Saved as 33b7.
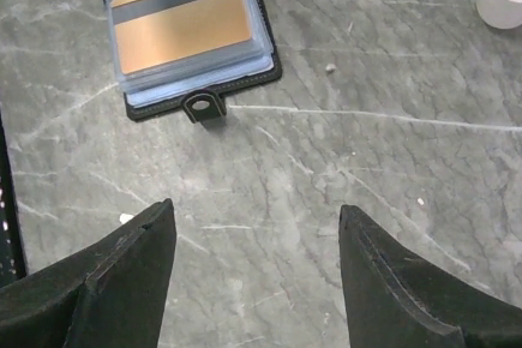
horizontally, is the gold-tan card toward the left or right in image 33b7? Left.
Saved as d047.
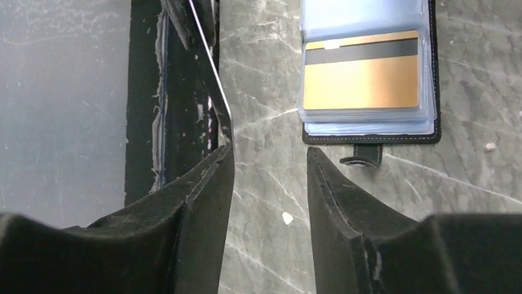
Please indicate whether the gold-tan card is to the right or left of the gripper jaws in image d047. Right.
